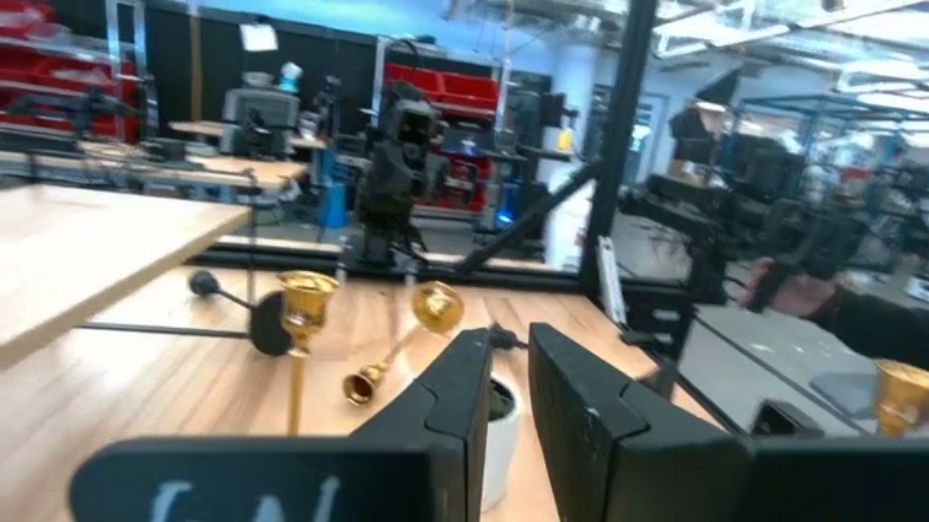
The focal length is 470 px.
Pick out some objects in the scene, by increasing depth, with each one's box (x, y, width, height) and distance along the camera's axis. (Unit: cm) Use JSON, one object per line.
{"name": "gold goblet", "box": [279, 271, 59, 165], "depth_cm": 25.3}
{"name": "wooden board", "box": [0, 186, 248, 182], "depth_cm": 28.6}
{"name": "wooden board", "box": [0, 268, 653, 254], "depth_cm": 38.9}
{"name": "gold goblet", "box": [343, 281, 121, 125], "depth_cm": 57.8}
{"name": "wooden board", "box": [0, 144, 306, 47], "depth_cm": 207.7}
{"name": "red storage bin", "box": [36, 117, 102, 25], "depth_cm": 239.7}
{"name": "red storage bin", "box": [32, 58, 103, 42], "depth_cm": 395.5}
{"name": "red storage bin", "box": [440, 72, 58, 38], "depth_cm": 466.2}

